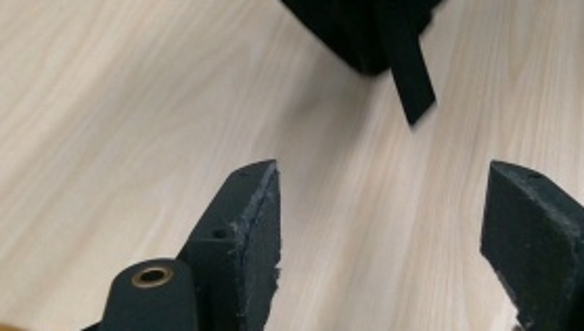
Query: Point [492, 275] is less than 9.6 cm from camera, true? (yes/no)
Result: no
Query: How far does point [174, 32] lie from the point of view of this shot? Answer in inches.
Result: 12.6 in or so.
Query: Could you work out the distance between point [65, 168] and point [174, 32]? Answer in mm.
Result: My estimate is 118 mm.
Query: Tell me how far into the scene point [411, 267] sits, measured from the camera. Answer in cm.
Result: 20.2 cm or so.
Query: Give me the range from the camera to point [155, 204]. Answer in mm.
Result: That's 239 mm.
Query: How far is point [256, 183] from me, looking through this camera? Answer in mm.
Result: I'd say 91 mm.
